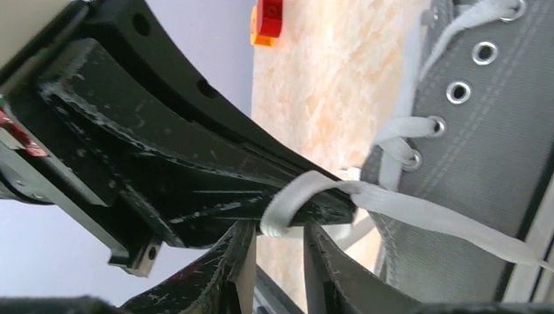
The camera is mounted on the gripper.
Q: How far is the spot at (484, 19) from me, looking through this camera?
[a] 13 centimeters [b] 1 centimeter [c] 3 centimeters [d] 6 centimeters
A: [a]
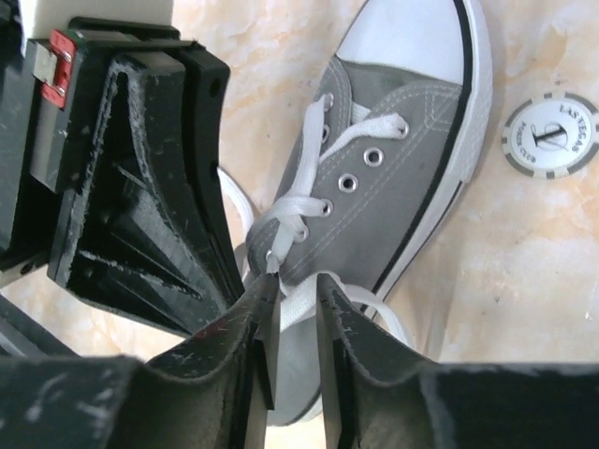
Q: How far is the spot at (157, 104) from me, looking through this camera?
[a] 12 centimeters [b] 7 centimeters
A: [a]
